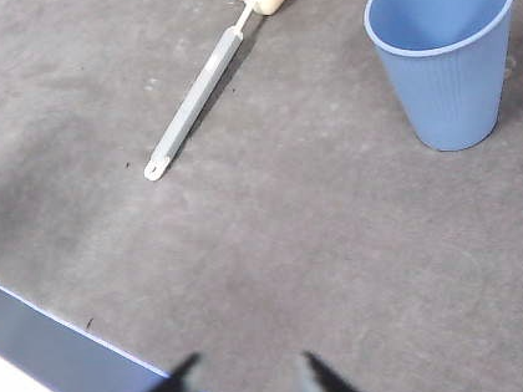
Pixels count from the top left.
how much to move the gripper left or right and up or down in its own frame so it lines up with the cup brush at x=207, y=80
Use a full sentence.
The in-plane displacement from the gripper axis to the cup brush at x=207, y=80 amounts to 4.1 centimetres left and 3.8 centimetres up.
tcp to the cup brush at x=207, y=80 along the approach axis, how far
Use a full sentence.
Projected onto the approach axis, the distance from the fingertips to the cup brush at x=207, y=80 comes to 43.1 centimetres.
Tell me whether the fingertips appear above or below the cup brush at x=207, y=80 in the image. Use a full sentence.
In the image, the fingertips are below the cup brush at x=207, y=80.
